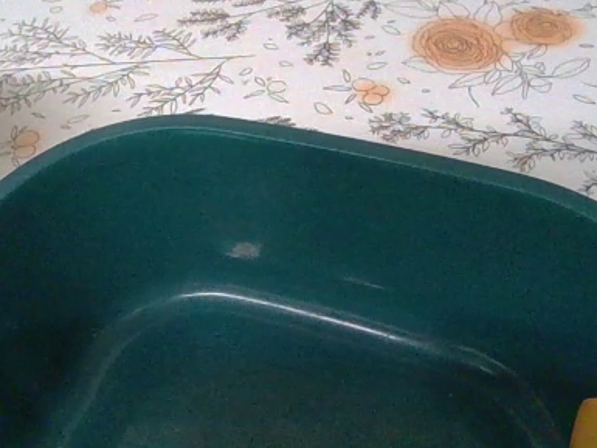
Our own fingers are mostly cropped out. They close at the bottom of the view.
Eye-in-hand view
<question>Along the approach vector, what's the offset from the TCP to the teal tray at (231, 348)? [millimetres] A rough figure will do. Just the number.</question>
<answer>75</answer>
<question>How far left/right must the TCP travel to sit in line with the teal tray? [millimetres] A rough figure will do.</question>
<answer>left by 10</answer>
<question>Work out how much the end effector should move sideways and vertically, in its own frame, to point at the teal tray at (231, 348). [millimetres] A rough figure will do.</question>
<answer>left by 10; down by 42</answer>
